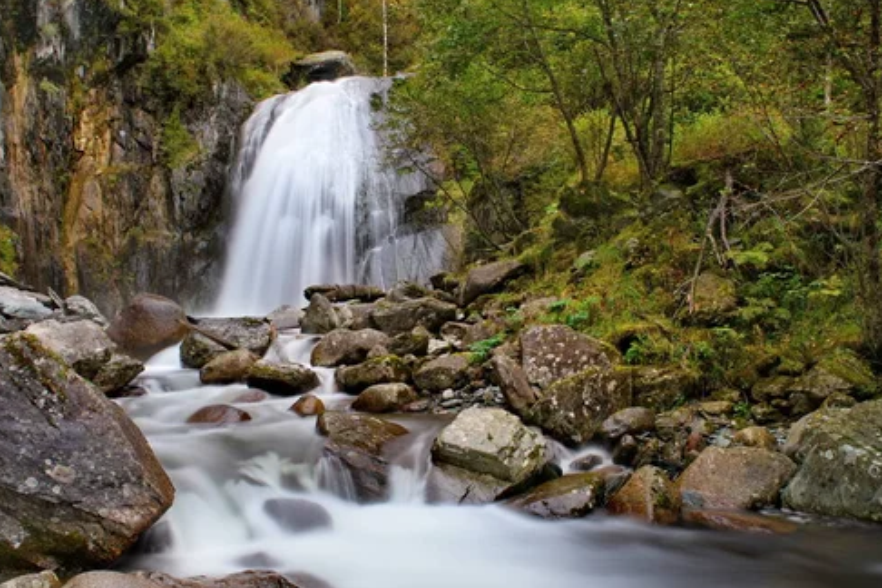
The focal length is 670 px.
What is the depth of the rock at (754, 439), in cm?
530.9
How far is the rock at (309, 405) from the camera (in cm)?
690.2
